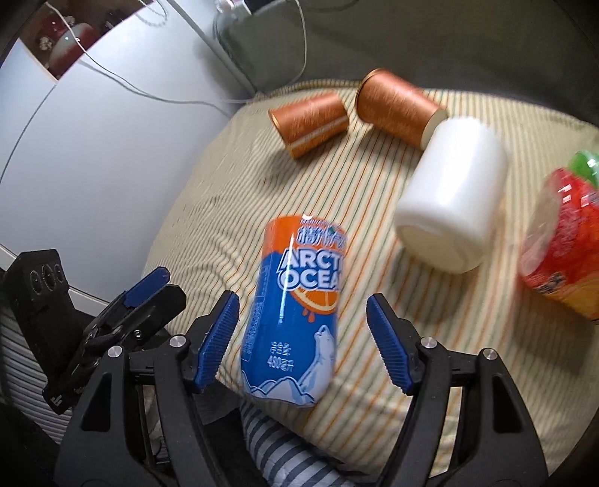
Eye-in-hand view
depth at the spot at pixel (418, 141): 0.180 m
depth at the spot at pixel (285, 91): 0.417 m
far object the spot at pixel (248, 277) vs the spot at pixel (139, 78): the spot at pixel (139, 78)
